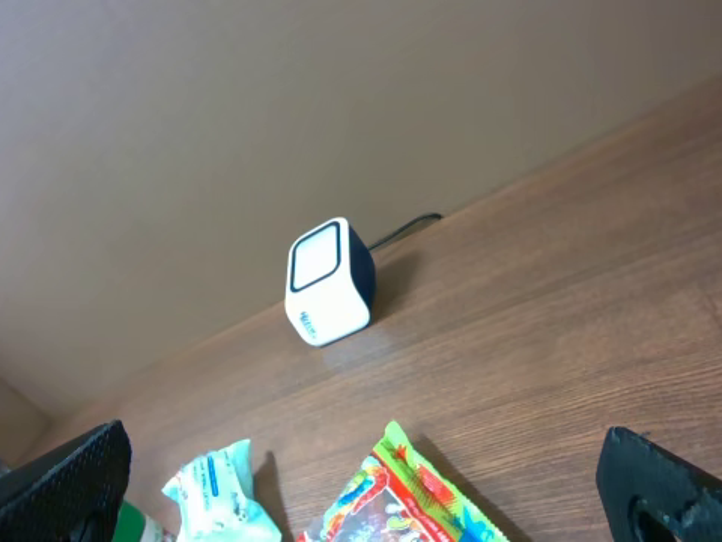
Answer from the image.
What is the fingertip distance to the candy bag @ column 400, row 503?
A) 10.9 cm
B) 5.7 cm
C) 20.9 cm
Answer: C)
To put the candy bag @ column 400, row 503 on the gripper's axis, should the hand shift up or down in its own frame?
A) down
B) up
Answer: A)
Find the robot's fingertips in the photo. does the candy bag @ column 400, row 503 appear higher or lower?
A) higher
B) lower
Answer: B)
